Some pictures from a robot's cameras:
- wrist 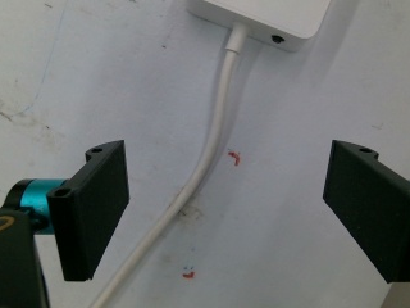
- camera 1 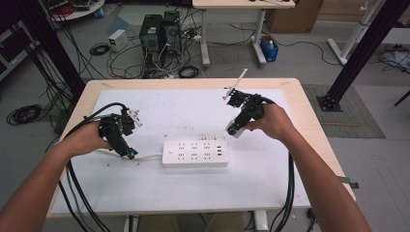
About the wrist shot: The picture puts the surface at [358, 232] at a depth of 9.1 centimetres.
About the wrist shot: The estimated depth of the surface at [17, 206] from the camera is 7.8 centimetres.
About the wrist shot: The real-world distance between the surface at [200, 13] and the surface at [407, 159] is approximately 17.7 centimetres.
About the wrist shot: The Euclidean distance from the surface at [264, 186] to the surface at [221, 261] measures 6.6 centimetres.
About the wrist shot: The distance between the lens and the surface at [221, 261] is 21.1 centimetres.
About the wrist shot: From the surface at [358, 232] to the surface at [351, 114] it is 12.9 centimetres.
